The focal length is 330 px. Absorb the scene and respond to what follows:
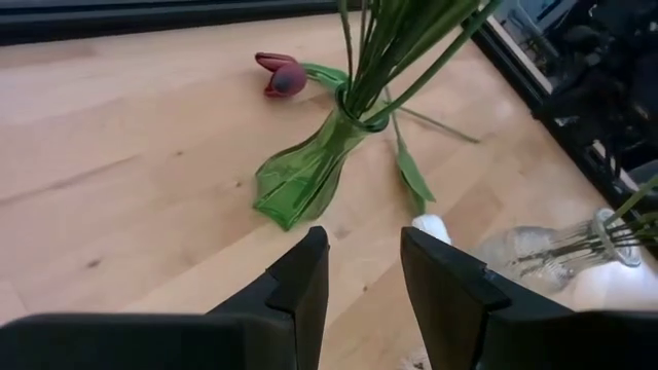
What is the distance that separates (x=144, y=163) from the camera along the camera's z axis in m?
0.248

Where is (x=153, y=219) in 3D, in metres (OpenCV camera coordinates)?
(-0.126, 0.022, 0.234)

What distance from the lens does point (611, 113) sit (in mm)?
370

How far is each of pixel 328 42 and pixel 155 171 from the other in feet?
0.895

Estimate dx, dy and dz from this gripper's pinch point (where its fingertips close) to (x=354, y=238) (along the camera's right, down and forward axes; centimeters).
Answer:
(1.0, 2.7, 19.7)

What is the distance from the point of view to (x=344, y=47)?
1.412 feet

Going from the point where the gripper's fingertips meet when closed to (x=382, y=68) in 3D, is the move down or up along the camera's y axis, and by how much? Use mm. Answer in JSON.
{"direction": "up", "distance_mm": 75}

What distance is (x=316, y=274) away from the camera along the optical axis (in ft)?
0.259

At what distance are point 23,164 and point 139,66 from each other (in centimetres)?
11.8

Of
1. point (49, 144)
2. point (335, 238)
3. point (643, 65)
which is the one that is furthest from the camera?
point (643, 65)

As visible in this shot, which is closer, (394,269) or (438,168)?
(394,269)

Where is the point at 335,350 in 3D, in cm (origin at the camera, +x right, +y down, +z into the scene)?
(0.3, 12.4, 25.3)

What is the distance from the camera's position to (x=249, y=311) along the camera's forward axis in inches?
2.27

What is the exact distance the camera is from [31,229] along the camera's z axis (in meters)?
0.199

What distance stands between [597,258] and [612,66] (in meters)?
0.227

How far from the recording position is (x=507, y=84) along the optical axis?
627mm

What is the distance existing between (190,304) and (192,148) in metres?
0.123

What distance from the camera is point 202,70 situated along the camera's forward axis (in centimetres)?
30.9

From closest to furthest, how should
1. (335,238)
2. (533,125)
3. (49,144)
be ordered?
1. (49,144)
2. (335,238)
3. (533,125)

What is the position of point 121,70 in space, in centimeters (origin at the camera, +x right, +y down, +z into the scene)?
(-17.3, -9.7, 27.2)

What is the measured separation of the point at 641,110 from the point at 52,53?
0.530m

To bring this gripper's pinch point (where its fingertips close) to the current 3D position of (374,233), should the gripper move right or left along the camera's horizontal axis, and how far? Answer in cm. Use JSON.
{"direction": "right", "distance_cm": 3.1}

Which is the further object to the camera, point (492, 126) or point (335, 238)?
point (492, 126)

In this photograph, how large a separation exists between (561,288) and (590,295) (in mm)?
206

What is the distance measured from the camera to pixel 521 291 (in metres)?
0.064

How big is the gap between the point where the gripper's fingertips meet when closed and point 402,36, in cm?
9.0

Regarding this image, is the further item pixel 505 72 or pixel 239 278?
pixel 505 72
